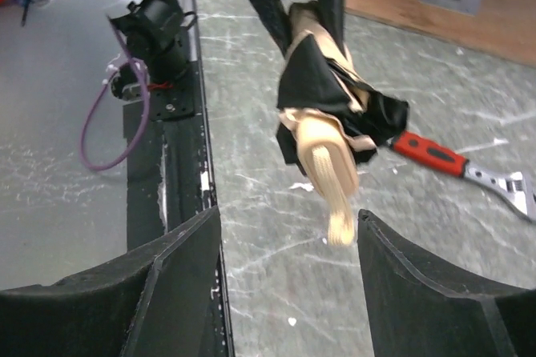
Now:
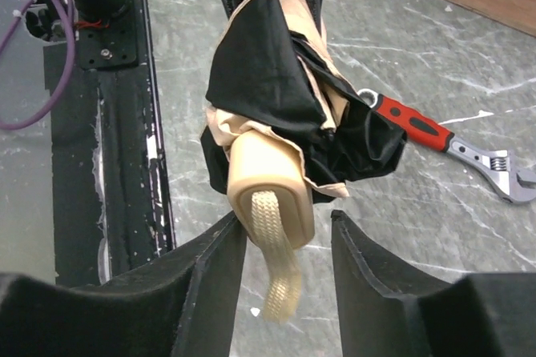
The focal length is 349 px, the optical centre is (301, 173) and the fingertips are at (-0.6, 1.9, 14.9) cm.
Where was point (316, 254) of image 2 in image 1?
[345, 270]
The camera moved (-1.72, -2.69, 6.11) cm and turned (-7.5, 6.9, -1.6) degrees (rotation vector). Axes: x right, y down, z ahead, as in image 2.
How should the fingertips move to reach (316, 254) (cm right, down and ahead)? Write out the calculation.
Match in image 1: (345, 270)
Lens distortion: small
With the camera's turn undone = (345, 270) rotated by (7.5, -6.9, 1.6) degrees = (300, 222)
Disparity in y = 222 - 254 = -32 px
Pixels from centre = 222 - 173 = 49 px
Depth = (focal length * move down - pixels from centre * move ahead) / disparity = (349 * (-2.69) - 49 * 6.11) / (-32) = (-938.81 - 299.39) / (-32) = -1238.2 / (-32) = 38.7 cm
Right of the camera = (x - centre x) * depth / focal length = (316 - 301) * 38.7 / 349 = 1.7 cm
Down from the camera = (y - centre y) * depth / focal length = (254 - 173) * 38.7 / 349 = 9.0 cm
From the fingertips = (right, down, depth) - fingertips = (1.7, 9.0, 38.7) - (-0.6, 1.9, 14.9) = (2.3, 7.1, 23.8) cm
Would the fingertips close on that exact spot? no
